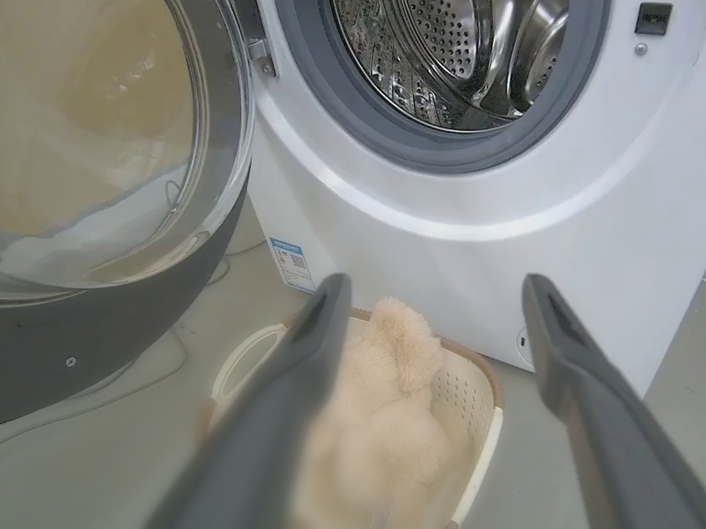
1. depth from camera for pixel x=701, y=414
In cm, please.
Measured from the camera, pixel x=701, y=414 is 50 cm away.
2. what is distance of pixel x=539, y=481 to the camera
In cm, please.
The distance from the camera to pixel x=539, y=481 is 49 cm.
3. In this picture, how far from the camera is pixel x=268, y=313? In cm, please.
The depth of pixel x=268, y=313 is 82 cm.
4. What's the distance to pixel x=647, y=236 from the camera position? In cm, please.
Pixel x=647, y=236 lies at roughly 36 cm from the camera.
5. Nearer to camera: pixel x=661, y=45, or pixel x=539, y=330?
Of pixel x=661, y=45 and pixel x=539, y=330, the shallower in depth is pixel x=539, y=330.
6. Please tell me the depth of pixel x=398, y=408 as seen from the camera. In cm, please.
From the viewpoint of this photo, pixel x=398, y=408 is 48 cm away.
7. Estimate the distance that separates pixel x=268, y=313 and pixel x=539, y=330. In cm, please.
A string stretched from pixel x=268, y=313 to pixel x=539, y=330 would measure 75 cm.
